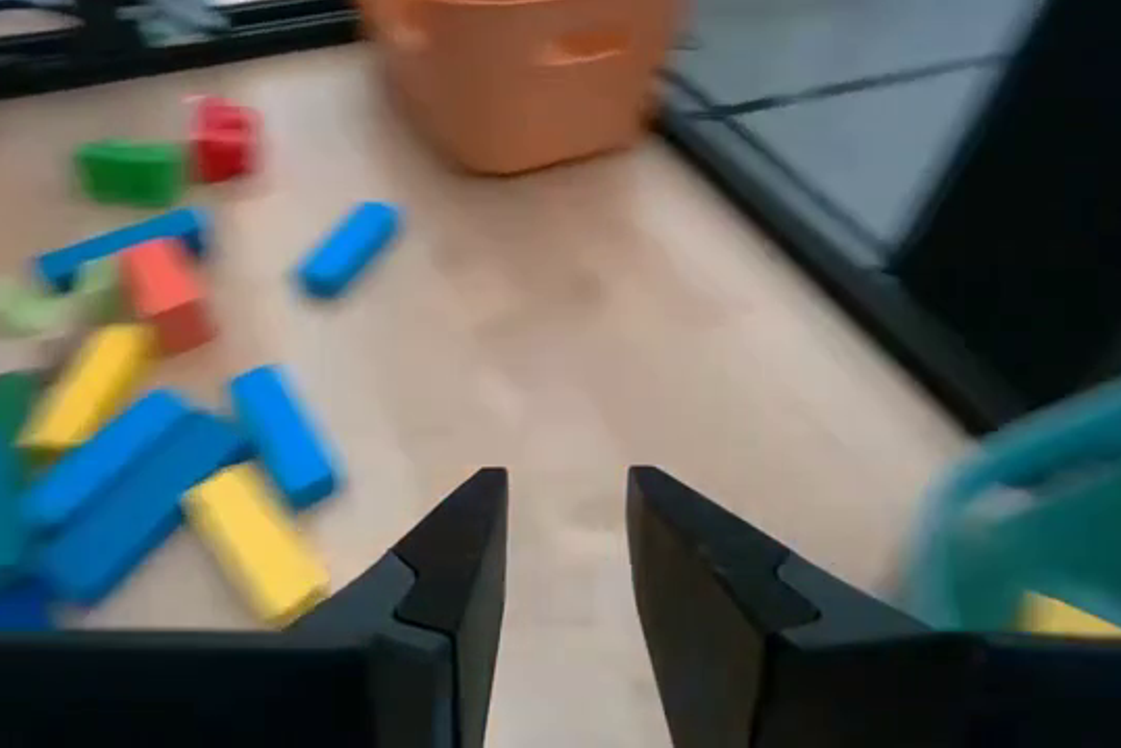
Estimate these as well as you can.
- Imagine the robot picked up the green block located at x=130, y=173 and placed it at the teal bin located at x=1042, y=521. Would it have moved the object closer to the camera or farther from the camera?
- Closer
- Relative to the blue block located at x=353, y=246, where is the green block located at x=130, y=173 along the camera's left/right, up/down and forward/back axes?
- Left: 148 millimeters, up: 53 millimeters and forward: 34 millimeters
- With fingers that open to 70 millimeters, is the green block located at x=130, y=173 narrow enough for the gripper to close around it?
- Yes
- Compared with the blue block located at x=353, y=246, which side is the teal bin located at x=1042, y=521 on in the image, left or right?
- Right
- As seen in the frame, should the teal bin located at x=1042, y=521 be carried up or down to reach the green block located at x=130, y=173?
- Up
